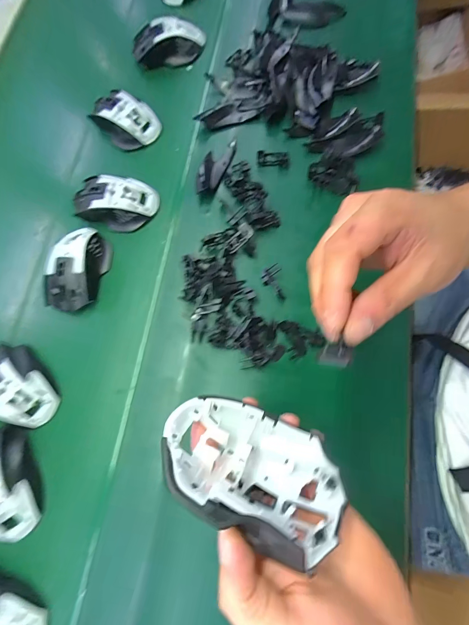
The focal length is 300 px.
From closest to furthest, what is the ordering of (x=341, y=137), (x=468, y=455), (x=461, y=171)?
(x=468, y=455)
(x=341, y=137)
(x=461, y=171)

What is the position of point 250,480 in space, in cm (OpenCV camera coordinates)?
(1.1, 11.5, 20.2)

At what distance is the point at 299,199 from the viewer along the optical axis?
0.383 meters

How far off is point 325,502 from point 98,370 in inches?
12.05

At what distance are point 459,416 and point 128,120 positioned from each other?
0.563 metres

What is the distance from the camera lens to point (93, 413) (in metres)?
0.367

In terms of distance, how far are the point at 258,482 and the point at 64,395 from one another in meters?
0.275

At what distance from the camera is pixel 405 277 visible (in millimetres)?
186

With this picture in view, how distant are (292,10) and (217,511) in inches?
24.57

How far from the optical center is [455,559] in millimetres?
357

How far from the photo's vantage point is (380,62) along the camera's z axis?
40.0 cm

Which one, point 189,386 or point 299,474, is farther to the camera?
point 189,386

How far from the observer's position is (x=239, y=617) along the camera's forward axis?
150 millimetres

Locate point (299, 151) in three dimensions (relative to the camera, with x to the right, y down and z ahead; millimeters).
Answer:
(86, -215, 395)

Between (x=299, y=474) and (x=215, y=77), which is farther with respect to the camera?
(x=215, y=77)

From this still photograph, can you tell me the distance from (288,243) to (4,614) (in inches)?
18.63

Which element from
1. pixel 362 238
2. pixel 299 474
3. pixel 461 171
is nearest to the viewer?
pixel 362 238

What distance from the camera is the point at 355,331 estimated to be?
18.6 centimetres

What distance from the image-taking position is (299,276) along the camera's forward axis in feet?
1.184

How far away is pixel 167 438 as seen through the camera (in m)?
0.185

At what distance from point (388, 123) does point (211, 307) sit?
13.04 inches

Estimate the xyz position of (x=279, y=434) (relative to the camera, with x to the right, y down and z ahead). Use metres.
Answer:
(0.032, 0.086, 0.209)
